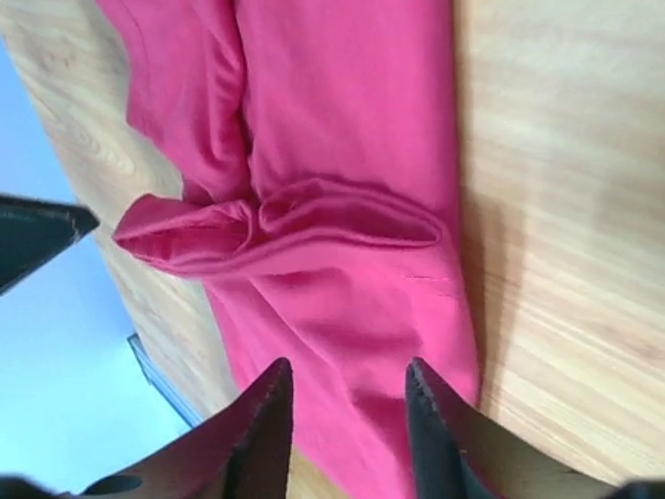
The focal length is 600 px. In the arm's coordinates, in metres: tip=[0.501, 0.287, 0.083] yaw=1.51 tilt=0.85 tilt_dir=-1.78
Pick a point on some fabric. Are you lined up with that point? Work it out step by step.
Fabric: pixel (286, 37)
Going straight down, the gripper lands at: (503, 256)
Offset right in the picture ≈ -0.087 m
Offset up in the picture ≈ 0.044 m
Picture right, in the arm's axes = (cos(yaw), sin(yaw)) = (cos(1.51), sin(1.51)) = (0.061, 0.998)
Picture up, in the arm's axes = (-sin(yaw), cos(yaw)) = (-0.998, 0.061)
Move = offset right × picture right + offset up × picture up = -0.087 × (0.061, 0.998) + 0.044 × (-0.998, 0.061) = (-0.049, -0.084) m
Target = tip + move = (0.501, 0.287) + (-0.049, -0.084) = (0.452, 0.203) m
Distance to move = √((-0.049)² + (-0.084)²) = 0.097 m
Lined up (within 0.02 m)? 0.097 ≥ 0.02, so no
